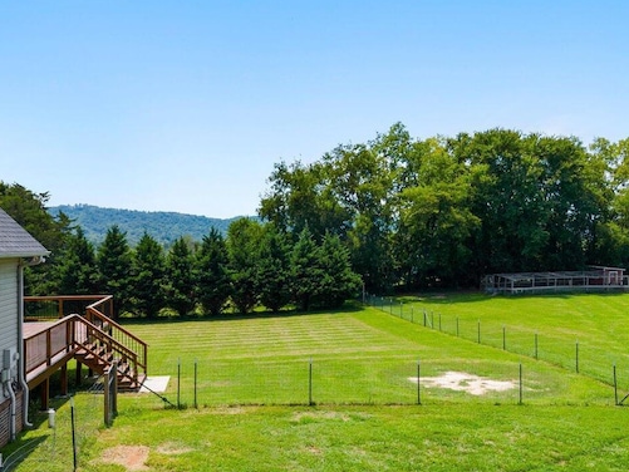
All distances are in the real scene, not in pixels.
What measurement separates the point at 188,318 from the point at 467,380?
2007cm

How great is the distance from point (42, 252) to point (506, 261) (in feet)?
126

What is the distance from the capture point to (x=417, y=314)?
29.9 meters

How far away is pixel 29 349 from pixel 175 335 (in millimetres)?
13207

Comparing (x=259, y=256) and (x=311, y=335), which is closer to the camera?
(x=311, y=335)

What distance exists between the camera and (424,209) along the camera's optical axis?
39.4 m

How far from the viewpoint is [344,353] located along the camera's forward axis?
62.4 feet

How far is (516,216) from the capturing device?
42246mm

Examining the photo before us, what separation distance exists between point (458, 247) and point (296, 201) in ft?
43.0

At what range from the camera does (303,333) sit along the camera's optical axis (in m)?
24.3

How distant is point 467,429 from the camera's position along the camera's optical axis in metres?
10.3

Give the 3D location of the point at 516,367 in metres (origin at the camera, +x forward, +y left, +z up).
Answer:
(16.33, -6.41, -4.16)

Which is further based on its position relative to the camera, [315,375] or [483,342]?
[483,342]

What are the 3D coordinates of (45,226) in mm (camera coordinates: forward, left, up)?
(36718, 18784, 635)

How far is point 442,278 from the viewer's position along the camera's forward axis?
44069 millimetres

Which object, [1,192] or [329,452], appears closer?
[329,452]

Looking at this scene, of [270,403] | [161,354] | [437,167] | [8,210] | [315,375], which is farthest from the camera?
[437,167]

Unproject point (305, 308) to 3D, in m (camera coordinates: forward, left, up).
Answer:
(33.68, 0.57, -4.70)

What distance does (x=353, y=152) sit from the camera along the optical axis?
42.2m

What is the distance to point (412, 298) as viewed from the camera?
3872 cm

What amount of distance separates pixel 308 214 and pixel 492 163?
54.5ft

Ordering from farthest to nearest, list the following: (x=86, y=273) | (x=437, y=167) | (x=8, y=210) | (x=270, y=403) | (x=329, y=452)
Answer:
(x=437, y=167)
(x=8, y=210)
(x=86, y=273)
(x=270, y=403)
(x=329, y=452)

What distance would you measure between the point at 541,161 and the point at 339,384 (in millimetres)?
36947
